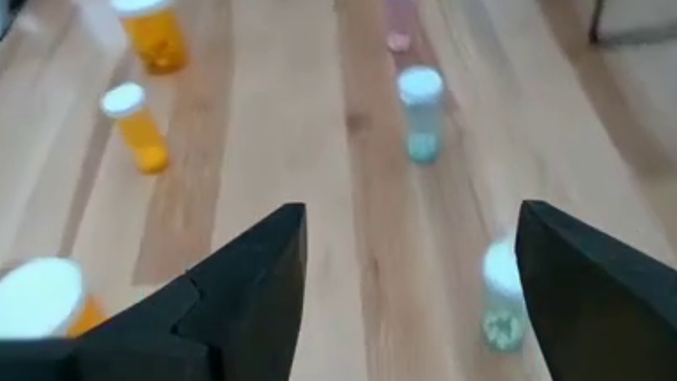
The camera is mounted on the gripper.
[request] Ignoring horizontal offset, is the white cap located at [31, 309] down or up from the small bottle located at [123, 105] in the frame?
[reply] down
[request] hey, quick one: if someone slid the white cap located at [31, 309] over to the small bottle located at [123, 105], would it be getting closer to the camera or farther from it?
[reply] farther
[request] Which side of the gripper jaws is the white cap located at [31, 309] on in the image, right or left?
[reply] left
[request] Gripper needs to line up with the small bottle located at [123, 105]. Right or left?
[reply] left
